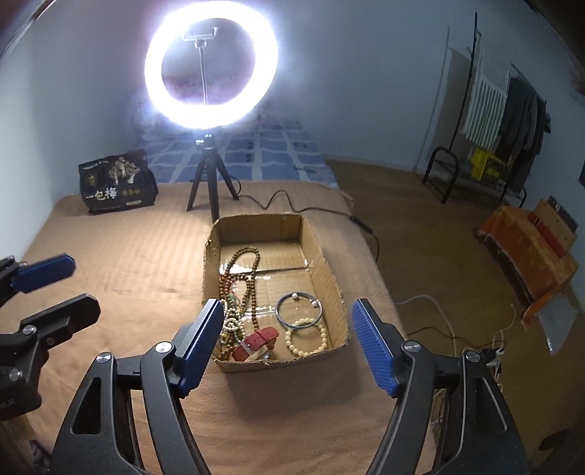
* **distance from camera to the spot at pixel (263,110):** 1021 millimetres
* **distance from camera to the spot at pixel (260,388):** 245 millimetres
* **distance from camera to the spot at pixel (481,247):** 1065 millimetres
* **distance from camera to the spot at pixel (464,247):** 1050 millimetres
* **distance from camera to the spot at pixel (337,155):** 1726 millimetres
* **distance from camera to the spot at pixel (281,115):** 1473 millimetres
